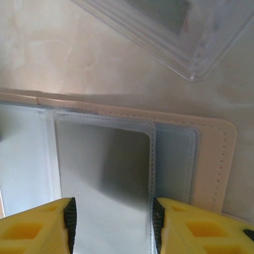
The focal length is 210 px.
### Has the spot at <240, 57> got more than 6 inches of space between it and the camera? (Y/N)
N

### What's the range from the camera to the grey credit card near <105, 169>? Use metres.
0.113 metres

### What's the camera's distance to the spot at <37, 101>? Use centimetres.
12.2 centimetres

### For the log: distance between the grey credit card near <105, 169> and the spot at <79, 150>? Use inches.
0.8 inches

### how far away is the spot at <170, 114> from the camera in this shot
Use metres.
0.091 metres

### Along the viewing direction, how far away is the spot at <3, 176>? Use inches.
6.3 inches

